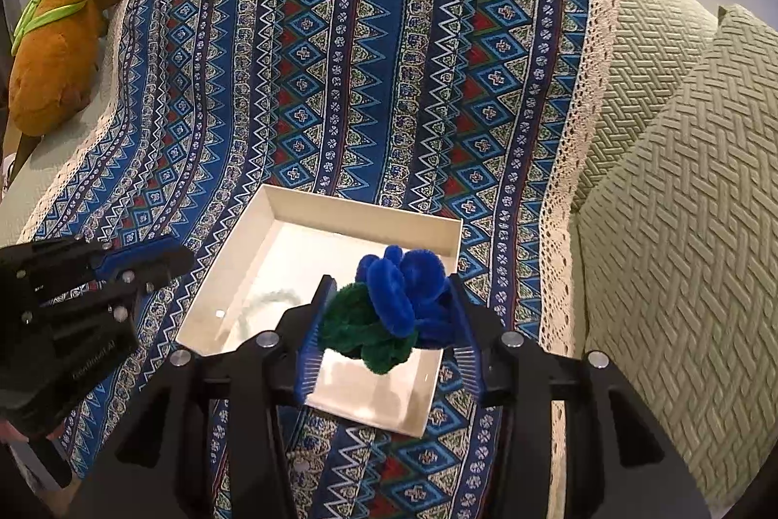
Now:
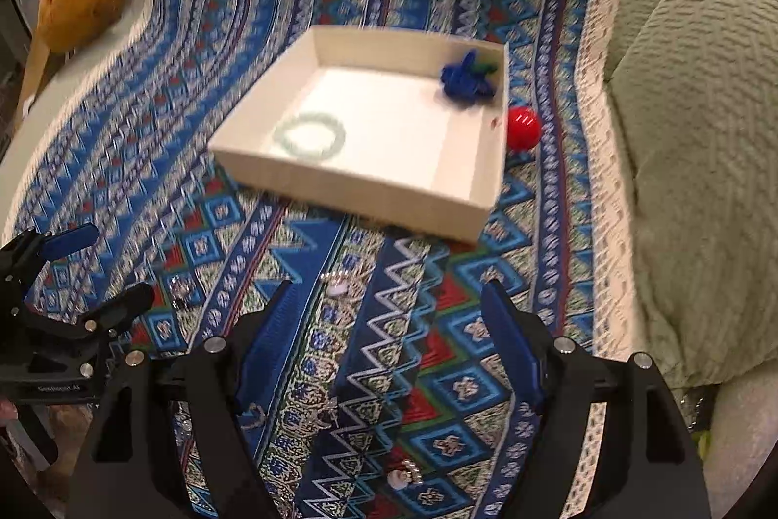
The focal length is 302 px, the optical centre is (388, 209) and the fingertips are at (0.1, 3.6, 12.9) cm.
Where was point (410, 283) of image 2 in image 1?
[359, 461]
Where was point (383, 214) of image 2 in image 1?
[334, 414]
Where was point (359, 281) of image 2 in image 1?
[318, 458]
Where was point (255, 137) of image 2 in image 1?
[216, 315]
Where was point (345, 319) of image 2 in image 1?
[309, 484]
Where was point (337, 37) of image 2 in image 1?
[291, 197]
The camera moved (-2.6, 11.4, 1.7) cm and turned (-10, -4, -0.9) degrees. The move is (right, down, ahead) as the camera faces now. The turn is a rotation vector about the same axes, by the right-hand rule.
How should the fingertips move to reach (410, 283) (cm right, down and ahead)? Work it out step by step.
Same point in image 1: (359, 461)
Lens distortion: too large to triangulate
Depth by eye ≈ 18.5 cm
Right of the camera = (x - centre x) · depth / focal length = (410 - 388) · 18.5 / 302 = 1.3 cm
Down from the camera = (y - centre y) · depth / focal length = (283 - 209) · 18.5 / 302 = 4.5 cm
Offset = (right, down, depth) - fingertips = (1.3, 4.5, 18.5) - (0.1, 3.6, 12.9) = (1.2, 0.9, 5.6) cm
Between the fingers? no
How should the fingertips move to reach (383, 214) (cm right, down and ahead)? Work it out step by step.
Same point in image 1: (334, 414)
Lens distortion: too large to triangulate
Depth by eye ≈ 19.3 cm
Right of the camera = (x - centre x) · depth / focal length = (383 - 388) · 19.3 / 302 = -0.3 cm
Down from the camera = (y - centre y) · depth / focal length = (214 - 209) · 19.3 / 302 = 0.3 cm
Offset = (right, down, depth) - fingertips = (-0.3, 0.3, 19.3) - (0.1, 3.6, 12.9) = (-0.4, -3.3, 6.4) cm
Between the fingers? no
